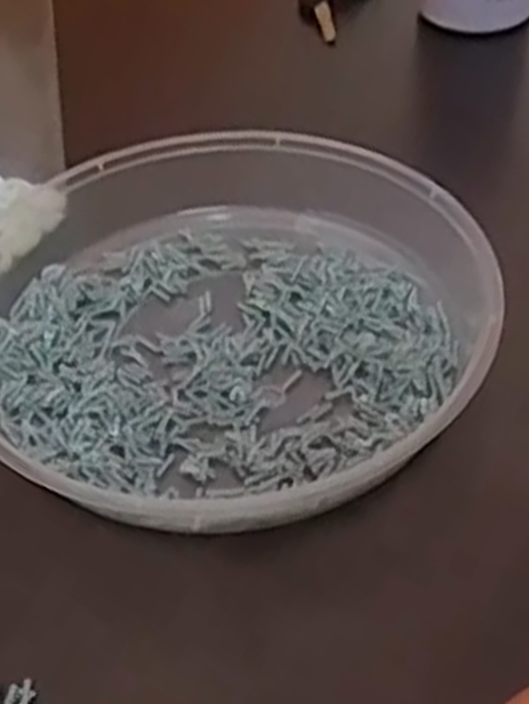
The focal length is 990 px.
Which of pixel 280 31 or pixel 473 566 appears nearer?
pixel 473 566

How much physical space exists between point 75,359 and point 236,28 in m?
0.45

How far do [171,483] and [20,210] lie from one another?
0.21 meters

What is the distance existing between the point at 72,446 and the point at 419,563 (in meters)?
0.15

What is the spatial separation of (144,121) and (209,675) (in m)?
0.62

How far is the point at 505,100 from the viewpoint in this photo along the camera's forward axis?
2.340 feet

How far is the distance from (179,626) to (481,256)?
0.22 m

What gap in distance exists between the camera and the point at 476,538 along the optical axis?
379 mm

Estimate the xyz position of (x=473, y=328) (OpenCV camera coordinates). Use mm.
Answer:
(94, -10, 449)

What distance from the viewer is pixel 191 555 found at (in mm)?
372

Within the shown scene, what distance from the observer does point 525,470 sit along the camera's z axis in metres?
0.40

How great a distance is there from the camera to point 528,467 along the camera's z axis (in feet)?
1.32

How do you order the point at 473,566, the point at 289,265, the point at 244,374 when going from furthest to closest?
the point at 289,265 → the point at 244,374 → the point at 473,566

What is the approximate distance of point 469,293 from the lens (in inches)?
18.52

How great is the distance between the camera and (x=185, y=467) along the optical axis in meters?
0.40

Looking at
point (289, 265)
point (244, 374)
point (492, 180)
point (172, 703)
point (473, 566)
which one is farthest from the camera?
point (492, 180)

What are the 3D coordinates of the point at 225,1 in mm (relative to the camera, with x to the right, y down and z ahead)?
(-30, -269, 821)

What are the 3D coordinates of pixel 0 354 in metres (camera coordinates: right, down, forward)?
(-0.119, 0.002, 0.454)

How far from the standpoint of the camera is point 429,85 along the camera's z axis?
716 millimetres

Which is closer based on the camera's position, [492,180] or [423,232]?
[423,232]

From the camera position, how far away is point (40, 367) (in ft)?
1.47

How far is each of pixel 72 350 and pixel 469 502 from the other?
19.4 cm

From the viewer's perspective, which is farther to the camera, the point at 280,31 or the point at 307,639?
the point at 280,31
